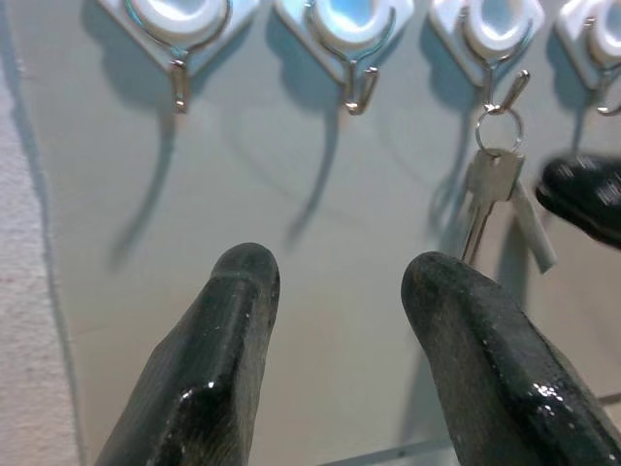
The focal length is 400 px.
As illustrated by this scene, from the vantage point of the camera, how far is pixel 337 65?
14.8 centimetres

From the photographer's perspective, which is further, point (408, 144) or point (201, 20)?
point (408, 144)

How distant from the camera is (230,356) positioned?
2.38 inches

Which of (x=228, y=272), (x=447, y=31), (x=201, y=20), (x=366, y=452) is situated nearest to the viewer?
(x=228, y=272)

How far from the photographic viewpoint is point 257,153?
0.150 m

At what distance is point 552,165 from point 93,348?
0.192 metres

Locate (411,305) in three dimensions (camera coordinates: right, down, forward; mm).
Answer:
(25, 18, 99)

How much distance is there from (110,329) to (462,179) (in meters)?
0.157

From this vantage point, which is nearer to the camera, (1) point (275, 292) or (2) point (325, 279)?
(1) point (275, 292)

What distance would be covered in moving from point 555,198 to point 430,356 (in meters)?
0.104

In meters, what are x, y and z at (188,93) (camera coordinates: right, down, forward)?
(-0.044, -0.049, 0.139)

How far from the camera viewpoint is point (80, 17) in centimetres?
12.6

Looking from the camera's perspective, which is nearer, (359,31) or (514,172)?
(359,31)

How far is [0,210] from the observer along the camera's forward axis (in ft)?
0.438

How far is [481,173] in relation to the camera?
171 millimetres

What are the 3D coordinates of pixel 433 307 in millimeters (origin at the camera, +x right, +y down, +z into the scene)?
(26, 16, 87)

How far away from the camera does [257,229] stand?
15.6 centimetres

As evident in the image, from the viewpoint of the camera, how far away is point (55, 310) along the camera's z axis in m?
0.144

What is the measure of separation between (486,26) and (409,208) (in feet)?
0.254

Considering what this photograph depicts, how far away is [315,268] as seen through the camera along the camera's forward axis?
6.51 inches

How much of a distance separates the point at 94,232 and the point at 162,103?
5.2cm

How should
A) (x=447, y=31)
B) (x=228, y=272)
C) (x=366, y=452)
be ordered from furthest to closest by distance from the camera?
(x=366, y=452) > (x=447, y=31) > (x=228, y=272)
